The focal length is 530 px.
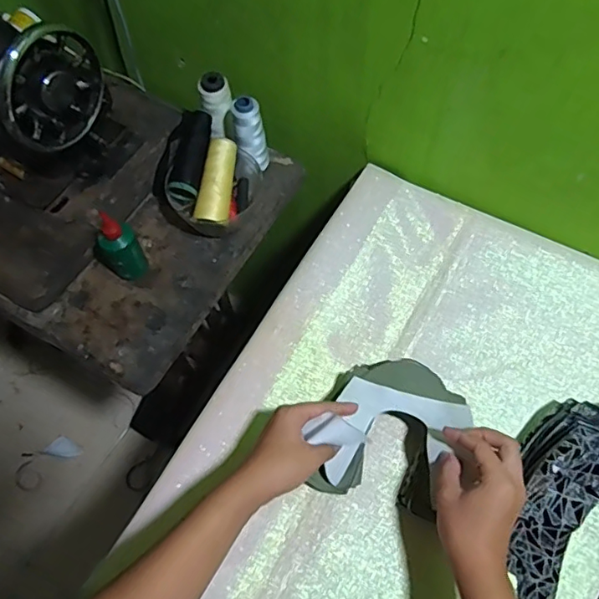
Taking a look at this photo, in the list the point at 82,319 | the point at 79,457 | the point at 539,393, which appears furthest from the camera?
the point at 79,457

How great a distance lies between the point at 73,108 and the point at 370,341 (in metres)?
0.45

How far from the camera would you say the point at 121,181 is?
0.72 m

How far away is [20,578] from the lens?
3.941 ft

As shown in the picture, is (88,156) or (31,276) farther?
(88,156)

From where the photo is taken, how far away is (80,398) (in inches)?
53.66

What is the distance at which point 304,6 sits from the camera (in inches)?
23.50

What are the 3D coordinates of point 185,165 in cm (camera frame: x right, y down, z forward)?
(-14.1, -16.6, 65.2)

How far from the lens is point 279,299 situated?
0.65 metres

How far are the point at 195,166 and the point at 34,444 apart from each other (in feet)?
3.28

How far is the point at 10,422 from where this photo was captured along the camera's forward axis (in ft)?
4.43

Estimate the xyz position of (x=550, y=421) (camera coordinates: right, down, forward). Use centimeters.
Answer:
(25.5, 12.4, 53.8)

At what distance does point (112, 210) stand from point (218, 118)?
0.19m

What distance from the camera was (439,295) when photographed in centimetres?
64.9

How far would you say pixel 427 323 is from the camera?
0.64 meters

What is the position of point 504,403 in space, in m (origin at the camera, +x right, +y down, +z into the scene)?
(0.229, 0.116, 0.588)

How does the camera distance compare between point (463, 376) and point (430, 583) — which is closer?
point (430, 583)

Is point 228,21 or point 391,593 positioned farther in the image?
point 228,21

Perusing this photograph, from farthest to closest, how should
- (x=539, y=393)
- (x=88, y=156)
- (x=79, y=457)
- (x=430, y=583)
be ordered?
(x=79, y=457)
(x=88, y=156)
(x=539, y=393)
(x=430, y=583)

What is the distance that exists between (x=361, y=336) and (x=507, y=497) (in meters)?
0.25

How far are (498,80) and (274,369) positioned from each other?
1.274ft

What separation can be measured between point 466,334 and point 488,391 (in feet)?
0.23

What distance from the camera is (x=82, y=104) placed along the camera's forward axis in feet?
2.09
